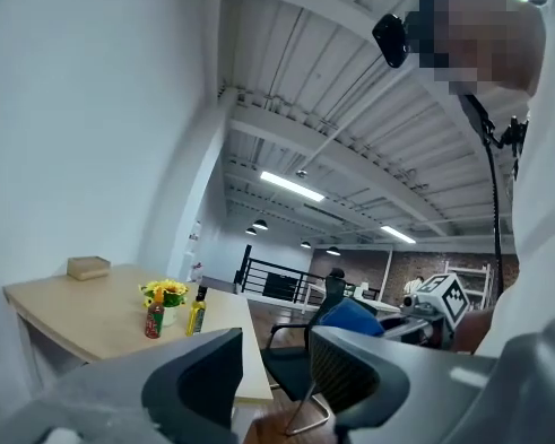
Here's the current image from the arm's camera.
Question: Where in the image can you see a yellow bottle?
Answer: (196, 312)

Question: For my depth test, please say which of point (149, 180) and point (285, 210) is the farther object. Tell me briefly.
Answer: Point (285, 210), by depth.

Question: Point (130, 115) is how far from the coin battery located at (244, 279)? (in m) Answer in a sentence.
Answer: I can't answer that: there isn't a coin battery in the photo.

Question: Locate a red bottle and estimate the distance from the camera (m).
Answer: (152, 319), 0.41 meters

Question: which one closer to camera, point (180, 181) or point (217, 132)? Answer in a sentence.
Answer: Point (180, 181) is closer.

